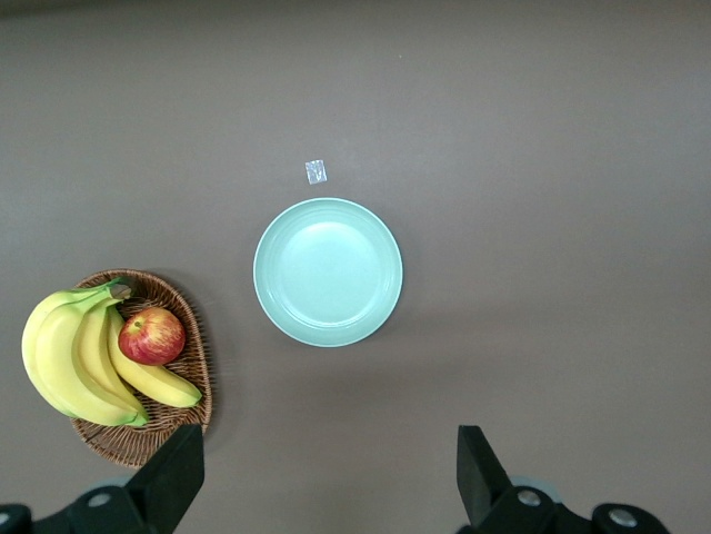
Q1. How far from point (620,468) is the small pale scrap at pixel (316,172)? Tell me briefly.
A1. ~0.597m

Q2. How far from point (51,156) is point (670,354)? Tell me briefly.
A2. ~0.895m

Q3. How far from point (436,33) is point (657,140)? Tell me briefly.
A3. ~0.321m

